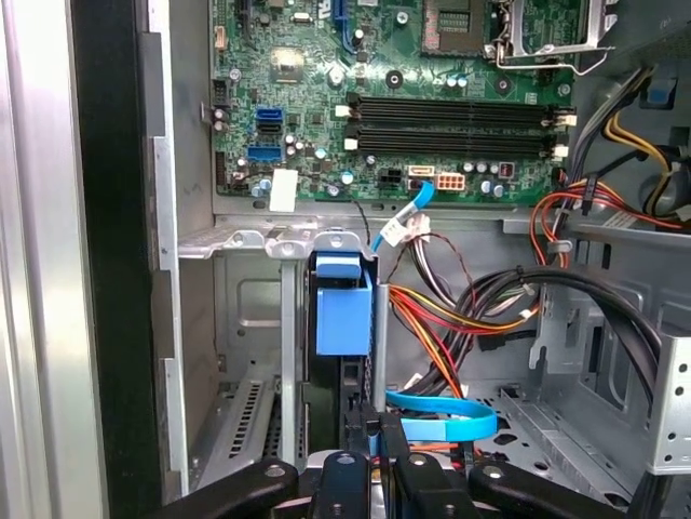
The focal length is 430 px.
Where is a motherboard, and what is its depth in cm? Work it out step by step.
Pixel: (365, 97)
Opposite edges: (212, 102), (569, 102)
Size in the image = 569 − 212 = 357 px
Actual size ≈ 24.3 cm
Depth = focal length × actual size / size in the image = 430 × 24.3 / 357 = 29.3 cm
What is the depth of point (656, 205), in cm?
31.3
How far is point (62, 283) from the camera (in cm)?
13.8
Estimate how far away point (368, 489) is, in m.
0.097
